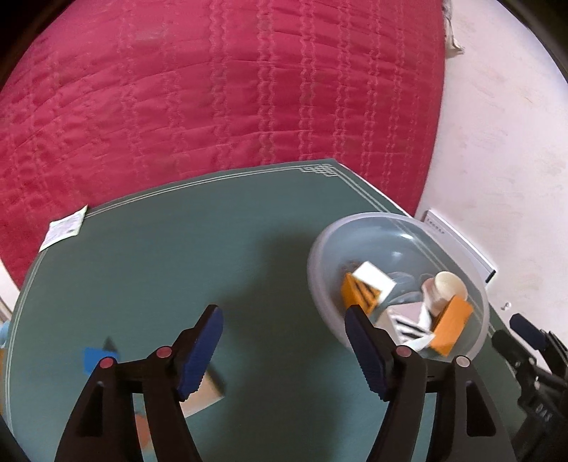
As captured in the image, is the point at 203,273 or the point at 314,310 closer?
the point at 314,310

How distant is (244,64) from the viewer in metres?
0.328

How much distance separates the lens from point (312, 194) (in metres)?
0.385

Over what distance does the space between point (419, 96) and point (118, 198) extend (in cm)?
91.2

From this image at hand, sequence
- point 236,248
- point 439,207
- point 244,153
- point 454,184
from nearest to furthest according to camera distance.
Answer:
point 236,248
point 244,153
point 454,184
point 439,207

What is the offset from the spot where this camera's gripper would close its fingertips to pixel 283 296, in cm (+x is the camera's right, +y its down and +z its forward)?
(-0.2, 1.4, 9.3)

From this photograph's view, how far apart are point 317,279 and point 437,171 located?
0.841 m

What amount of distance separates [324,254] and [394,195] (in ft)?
2.092

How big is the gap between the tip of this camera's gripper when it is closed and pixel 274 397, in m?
0.086

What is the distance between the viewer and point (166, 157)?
1.302ft

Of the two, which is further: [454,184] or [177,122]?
[454,184]

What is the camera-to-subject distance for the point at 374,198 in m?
0.386

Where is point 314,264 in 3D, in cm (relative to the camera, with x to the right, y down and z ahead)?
(2.8, 1.4, 21.1)

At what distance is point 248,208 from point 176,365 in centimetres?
30.2

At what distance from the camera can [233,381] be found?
0.156 meters

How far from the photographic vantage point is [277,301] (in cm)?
21.9

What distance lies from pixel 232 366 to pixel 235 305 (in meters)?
0.065

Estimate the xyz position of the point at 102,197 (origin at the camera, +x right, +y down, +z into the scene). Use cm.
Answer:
(-42.9, -12.3, 36.8)

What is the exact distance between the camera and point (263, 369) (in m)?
0.166

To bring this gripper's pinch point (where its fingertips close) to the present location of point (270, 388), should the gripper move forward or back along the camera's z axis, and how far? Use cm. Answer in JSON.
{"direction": "forward", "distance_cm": 2.2}

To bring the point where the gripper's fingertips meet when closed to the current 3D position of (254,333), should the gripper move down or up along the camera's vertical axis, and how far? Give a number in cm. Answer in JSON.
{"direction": "down", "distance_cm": 4.3}

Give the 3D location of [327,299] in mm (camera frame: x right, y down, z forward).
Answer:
(36, 42, 181)

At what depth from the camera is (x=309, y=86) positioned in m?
0.404

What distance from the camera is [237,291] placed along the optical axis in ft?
0.743

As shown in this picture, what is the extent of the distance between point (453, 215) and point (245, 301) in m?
0.879

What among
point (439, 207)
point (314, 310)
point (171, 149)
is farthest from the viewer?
point (439, 207)

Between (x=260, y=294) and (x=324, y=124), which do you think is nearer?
(x=260, y=294)
